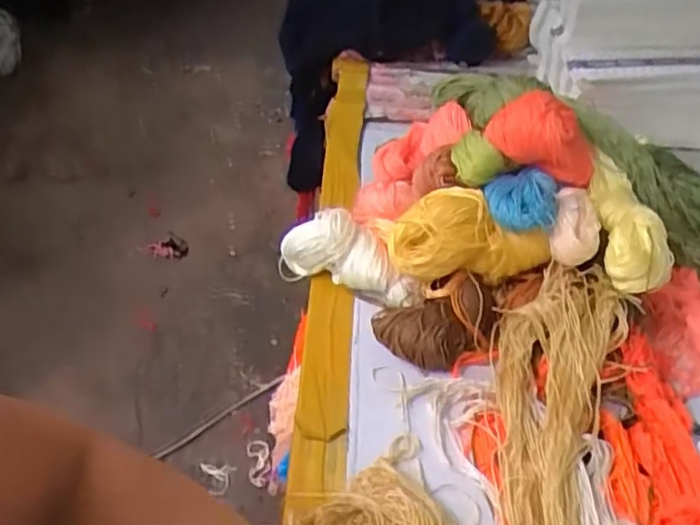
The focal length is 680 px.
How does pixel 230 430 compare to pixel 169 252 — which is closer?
pixel 230 430

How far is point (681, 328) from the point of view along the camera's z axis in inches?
23.44

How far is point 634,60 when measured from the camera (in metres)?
0.864

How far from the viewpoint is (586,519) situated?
43.1 cm

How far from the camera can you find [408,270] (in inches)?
21.40

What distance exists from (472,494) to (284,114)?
1.847 metres

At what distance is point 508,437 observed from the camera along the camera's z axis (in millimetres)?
479

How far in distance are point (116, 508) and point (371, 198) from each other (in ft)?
1.291

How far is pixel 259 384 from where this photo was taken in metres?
1.322

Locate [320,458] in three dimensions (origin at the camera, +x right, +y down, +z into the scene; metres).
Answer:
(-0.021, 0.139, 0.482)

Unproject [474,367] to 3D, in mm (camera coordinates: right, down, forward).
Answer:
(104, 88, 565)

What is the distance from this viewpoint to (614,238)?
0.547 metres

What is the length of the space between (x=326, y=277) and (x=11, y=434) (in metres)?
0.347

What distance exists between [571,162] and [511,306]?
12.9cm

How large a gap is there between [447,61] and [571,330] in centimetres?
59.8

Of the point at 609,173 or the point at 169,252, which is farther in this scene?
the point at 169,252

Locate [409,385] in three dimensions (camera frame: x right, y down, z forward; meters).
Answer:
(0.048, 0.098, 0.537)

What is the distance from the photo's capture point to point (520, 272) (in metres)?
0.568

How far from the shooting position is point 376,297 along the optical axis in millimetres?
609

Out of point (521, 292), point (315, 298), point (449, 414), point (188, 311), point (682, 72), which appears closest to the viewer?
point (449, 414)

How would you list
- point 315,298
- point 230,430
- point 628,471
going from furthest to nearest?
point 230,430 > point 315,298 > point 628,471

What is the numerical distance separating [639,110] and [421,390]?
541mm

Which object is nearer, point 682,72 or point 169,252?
point 682,72
